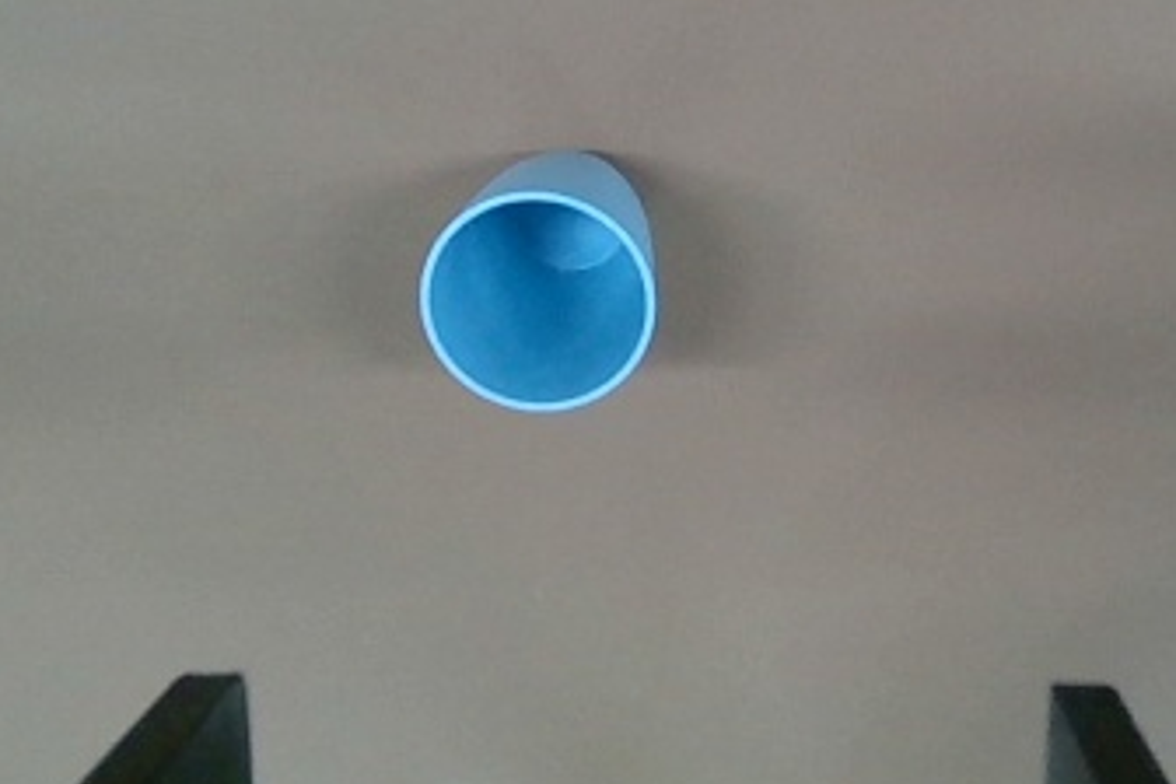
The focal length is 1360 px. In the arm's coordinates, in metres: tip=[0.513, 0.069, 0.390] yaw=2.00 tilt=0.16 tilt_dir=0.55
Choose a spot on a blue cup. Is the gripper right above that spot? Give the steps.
Blue cup: at (544, 271)
Where the gripper would land: (694, 107)
Offset right in the picture: about -0.062 m
Offset up in the picture: about -0.065 m
Picture right, in the arm's axes = (cos(yaw), sin(yaw)) = (cos(2.00), sin(2.00)) = (-0.416, 0.909)
Picture up, in the arm's axes = (-sin(yaw), cos(yaw)) = (-0.909, -0.416)
Move = offset right * picture right + offset up * picture up = -0.062 * (-0.416, 0.909) + (-0.065) * (-0.909, -0.416) = (0.085, -0.029) m
Goal = tip + move = (0.513, 0.069) + (0.085, -0.029) = (0.598, 0.040) m
Length of the move = sqrt(0.085^2 + (-0.029)^2) = 0.090 m
Lined up (within 0.02 m)? 0.090 >= 0.02, so no
